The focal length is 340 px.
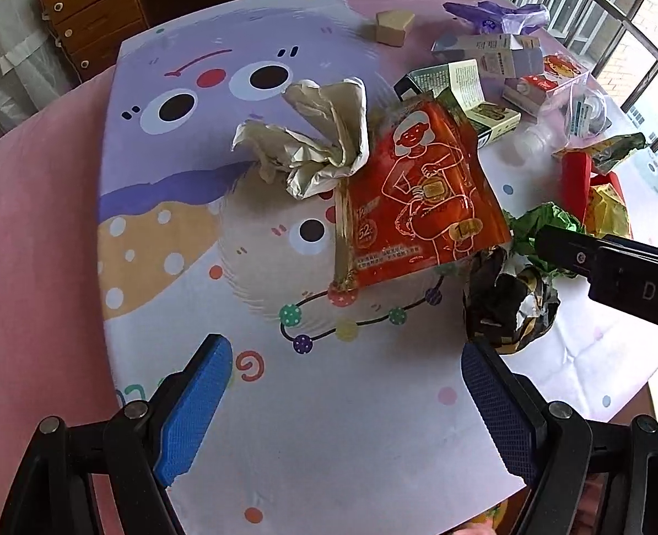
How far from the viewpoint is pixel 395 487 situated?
7.49 inches

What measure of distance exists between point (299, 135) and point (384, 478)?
24.0 centimetres

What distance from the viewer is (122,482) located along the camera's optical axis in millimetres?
51

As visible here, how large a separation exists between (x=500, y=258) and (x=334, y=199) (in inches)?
5.29

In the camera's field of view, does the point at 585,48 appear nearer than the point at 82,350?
No

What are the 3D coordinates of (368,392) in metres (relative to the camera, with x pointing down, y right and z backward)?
(0.083, 0.025, -0.213)

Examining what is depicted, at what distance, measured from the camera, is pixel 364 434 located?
204mm

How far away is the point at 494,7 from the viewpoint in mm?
297

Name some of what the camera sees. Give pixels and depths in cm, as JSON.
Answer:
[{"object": "cartoon-print tablecloth", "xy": [330, 426], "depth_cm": 20.6}, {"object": "orange wrapper", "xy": [418, 201], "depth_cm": 21.6}, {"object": "crumpled white tissue", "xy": [312, 144], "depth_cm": 21.8}, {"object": "black-and-gold foil ball", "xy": [512, 306], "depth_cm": 17.1}]

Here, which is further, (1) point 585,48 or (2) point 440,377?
(1) point 585,48

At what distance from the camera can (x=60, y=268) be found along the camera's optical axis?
0.388 meters

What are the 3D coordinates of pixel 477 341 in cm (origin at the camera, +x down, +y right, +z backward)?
(2.6, 5.0, -10.6)

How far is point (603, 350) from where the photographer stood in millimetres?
214

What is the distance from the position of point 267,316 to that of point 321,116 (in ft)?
0.459

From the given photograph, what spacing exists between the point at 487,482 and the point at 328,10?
0.549m

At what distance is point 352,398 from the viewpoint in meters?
0.212

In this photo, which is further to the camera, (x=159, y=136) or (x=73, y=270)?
(x=73, y=270)

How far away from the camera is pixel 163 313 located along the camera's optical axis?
9.11 inches
